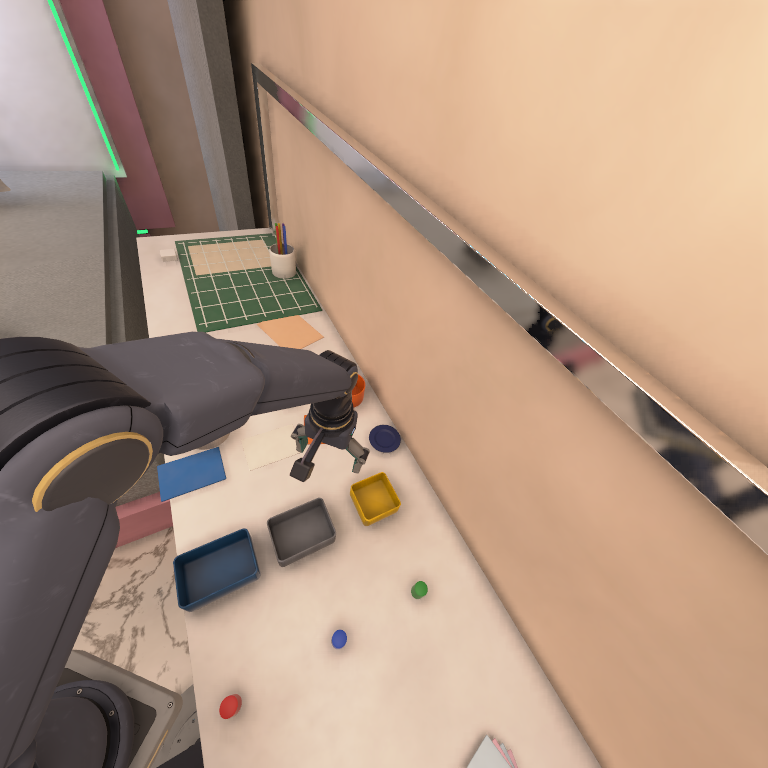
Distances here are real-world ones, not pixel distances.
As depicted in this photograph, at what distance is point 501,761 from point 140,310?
1958 millimetres

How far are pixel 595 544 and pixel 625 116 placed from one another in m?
0.476

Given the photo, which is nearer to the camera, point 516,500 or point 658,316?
point 658,316

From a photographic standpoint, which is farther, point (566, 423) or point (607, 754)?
point (607, 754)

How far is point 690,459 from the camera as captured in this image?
29.1 centimetres

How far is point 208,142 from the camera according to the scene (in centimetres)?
168.2

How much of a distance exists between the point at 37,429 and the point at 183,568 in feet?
2.165

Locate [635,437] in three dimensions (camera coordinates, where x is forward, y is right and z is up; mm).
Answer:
(356, 271, -58)

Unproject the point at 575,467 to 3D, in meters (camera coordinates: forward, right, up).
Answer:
(0.434, 0.251, -0.109)

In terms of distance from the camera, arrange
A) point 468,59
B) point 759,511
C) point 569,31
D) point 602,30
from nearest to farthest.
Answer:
point 759,511 → point 602,30 → point 569,31 → point 468,59

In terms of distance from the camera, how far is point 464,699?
0.572m

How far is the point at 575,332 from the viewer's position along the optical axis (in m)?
0.355

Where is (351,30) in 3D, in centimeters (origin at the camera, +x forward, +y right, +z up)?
(61.2, -6.0, 65.4)

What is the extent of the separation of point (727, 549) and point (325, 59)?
105.9cm

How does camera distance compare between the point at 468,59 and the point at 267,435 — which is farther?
the point at 267,435

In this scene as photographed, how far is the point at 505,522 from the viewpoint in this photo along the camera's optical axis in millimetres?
597

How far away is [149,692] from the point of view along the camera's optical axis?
378 millimetres

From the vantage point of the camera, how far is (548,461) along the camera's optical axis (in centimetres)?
47.1

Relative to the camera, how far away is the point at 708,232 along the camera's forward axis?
0.867 feet

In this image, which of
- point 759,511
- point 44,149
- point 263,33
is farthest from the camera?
point 44,149

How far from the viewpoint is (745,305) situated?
257mm

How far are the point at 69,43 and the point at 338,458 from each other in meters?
2.429

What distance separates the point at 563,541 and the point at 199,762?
98.5 centimetres
